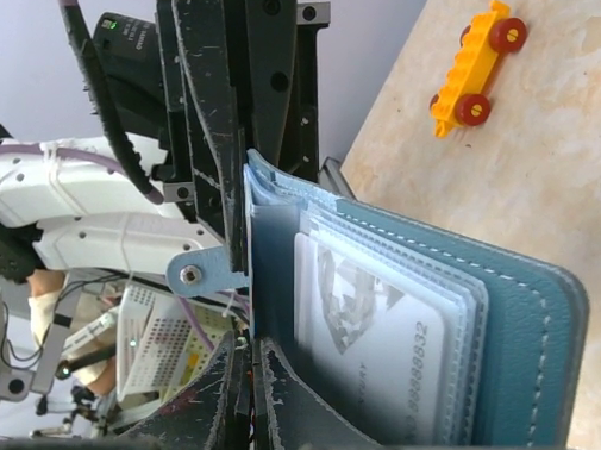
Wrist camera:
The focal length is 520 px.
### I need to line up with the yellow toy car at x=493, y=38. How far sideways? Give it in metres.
Right 0.197 metres

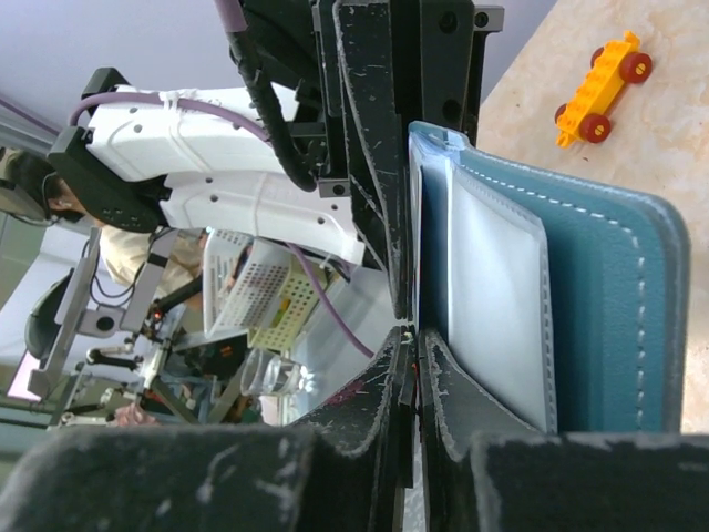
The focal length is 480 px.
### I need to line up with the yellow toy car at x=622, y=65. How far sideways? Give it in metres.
Right 0.187 metres

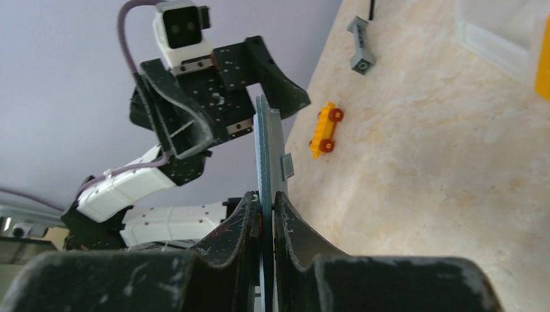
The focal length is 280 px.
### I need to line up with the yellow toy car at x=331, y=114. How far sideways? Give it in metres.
Right 0.117 metres

